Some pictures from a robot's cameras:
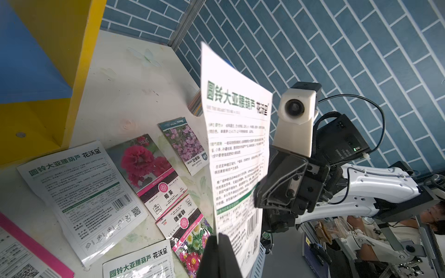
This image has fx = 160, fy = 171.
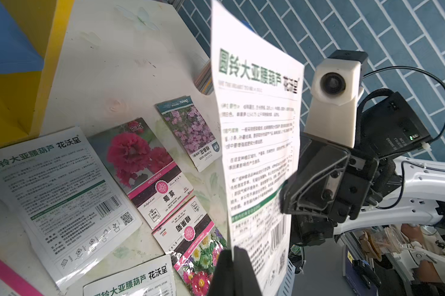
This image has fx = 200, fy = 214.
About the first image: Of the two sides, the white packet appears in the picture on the left.
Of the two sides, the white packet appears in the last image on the left.
